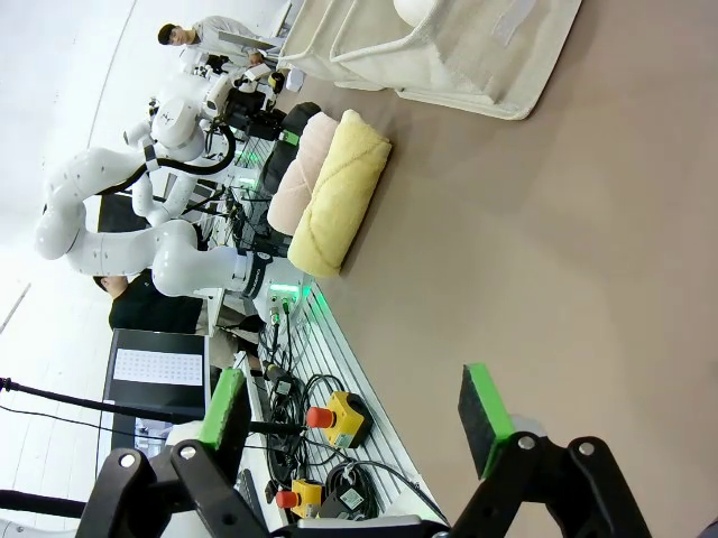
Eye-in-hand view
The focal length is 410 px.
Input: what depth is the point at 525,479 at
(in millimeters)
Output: 84 millimeters.
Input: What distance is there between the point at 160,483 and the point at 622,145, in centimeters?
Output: 31.6 centimeters.
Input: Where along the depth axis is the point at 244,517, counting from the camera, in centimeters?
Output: 7.4 centimeters.
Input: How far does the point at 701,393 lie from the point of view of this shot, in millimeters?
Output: 160 millimeters.
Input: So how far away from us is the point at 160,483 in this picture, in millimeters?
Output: 87 millimeters.
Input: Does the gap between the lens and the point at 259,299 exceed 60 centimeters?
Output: Yes.
